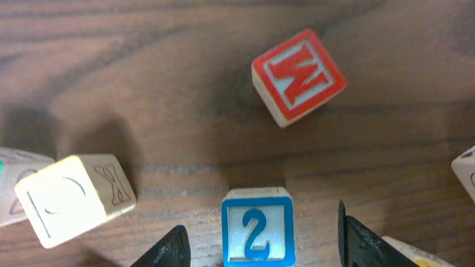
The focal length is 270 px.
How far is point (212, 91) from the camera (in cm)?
14.5
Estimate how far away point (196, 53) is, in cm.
14.6
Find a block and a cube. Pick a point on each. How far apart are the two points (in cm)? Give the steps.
Block: pixel (298, 77), depth: about 11.5 cm
Cube: pixel (76, 194), depth: about 11.2 cm
Offset in the image plane: about 10.6 cm
Depth offset = 11.5 - 11.2 = 0.3 cm
Total distance = sqrt(offset in the image plane^2 + depth offset^2) = sqrt(10.6^2 + 0.3^2) = 10.6 cm
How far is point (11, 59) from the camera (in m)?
0.145
